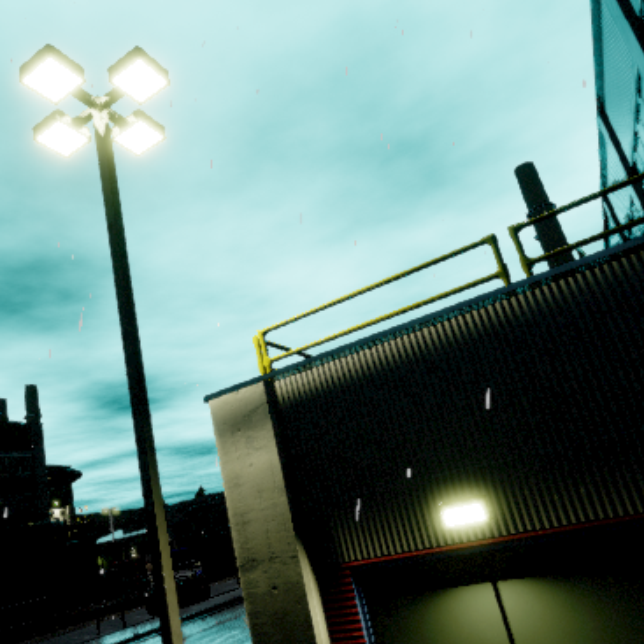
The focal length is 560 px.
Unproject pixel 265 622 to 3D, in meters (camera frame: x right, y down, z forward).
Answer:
(-0.72, 3.68, 6.63)

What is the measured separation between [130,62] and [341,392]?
5.72m

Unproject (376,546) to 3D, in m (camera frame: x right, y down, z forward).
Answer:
(0.59, 2.62, 6.48)

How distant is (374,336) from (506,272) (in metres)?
1.83

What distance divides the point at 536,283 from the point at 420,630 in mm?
3994

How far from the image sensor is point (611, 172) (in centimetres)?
2578

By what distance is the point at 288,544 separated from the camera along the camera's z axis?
22.0 ft

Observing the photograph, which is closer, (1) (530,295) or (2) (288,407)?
(1) (530,295)

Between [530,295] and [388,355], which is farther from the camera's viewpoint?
[388,355]

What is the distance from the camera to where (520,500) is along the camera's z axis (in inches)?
235

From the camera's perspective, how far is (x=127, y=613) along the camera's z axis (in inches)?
1309

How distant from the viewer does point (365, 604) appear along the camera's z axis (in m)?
6.48

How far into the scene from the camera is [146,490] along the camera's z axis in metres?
6.85

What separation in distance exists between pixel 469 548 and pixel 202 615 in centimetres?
2423

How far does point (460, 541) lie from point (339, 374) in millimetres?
2355

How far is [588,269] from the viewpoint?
6.14 m

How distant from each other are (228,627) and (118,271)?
18.6 m

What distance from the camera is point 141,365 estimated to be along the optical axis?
7.47 m

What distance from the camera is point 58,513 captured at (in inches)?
2354

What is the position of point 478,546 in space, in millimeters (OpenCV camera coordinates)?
(1611, 2400, 6028)
